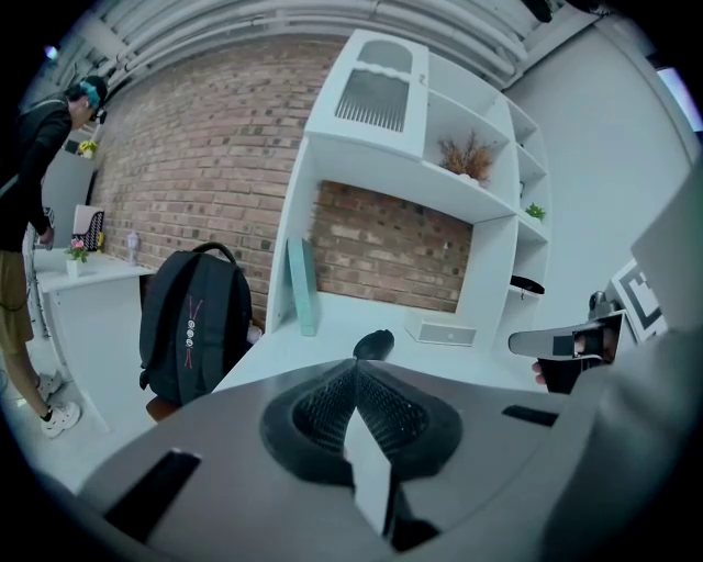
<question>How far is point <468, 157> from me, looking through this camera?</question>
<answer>About 43.6 centimeters</answer>
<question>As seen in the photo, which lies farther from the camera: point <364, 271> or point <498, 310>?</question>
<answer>Point <364, 271></answer>
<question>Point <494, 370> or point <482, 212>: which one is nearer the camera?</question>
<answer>Point <494, 370></answer>
